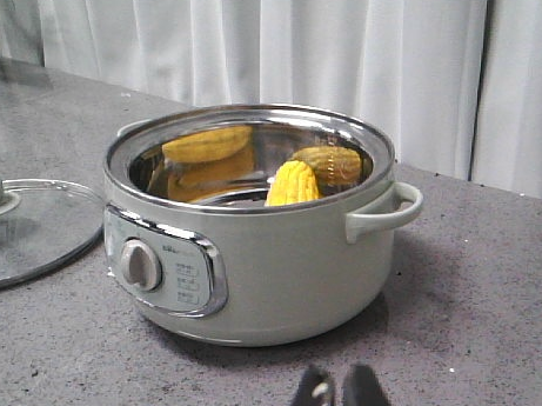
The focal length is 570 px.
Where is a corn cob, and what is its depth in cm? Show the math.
Location: (336, 165)
Edges: (326, 146), (326, 185)
Apparent span = 185 − 146 = 39 px
Physical span ≈ 3.7 cm
Depth = focal length × physical span / apparent span = 570 × 3.7 / 39 = 54.1 cm
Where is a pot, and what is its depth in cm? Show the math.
Location: (222, 267)
Edges: (105, 225), (402, 225)
Apparent span = 402 − 105 = 297 px
Physical span ≈ 22.7 cm
Depth = focal length × physical span / apparent span = 570 × 22.7 / 297 = 43.6 cm
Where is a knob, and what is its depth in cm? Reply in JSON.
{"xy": [141, 271], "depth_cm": 42.3}
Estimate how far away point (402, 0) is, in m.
0.716
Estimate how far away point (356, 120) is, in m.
0.539
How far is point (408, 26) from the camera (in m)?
0.712
